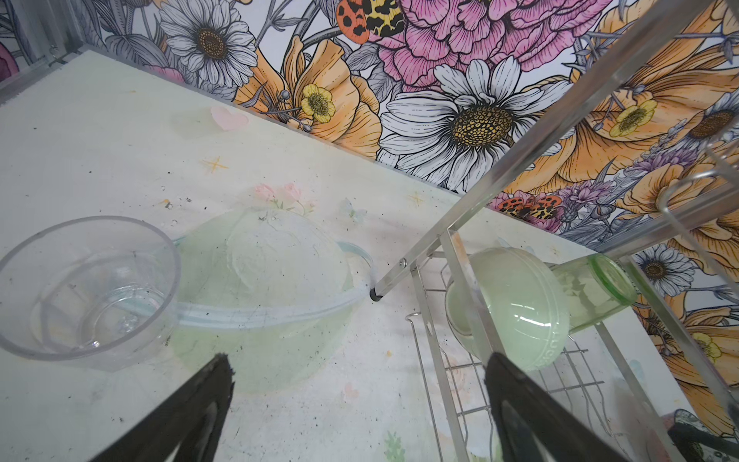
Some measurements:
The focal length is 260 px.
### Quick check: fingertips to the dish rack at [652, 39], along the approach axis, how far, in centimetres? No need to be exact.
About 9 centimetres.

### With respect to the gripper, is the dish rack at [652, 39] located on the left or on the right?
Right.

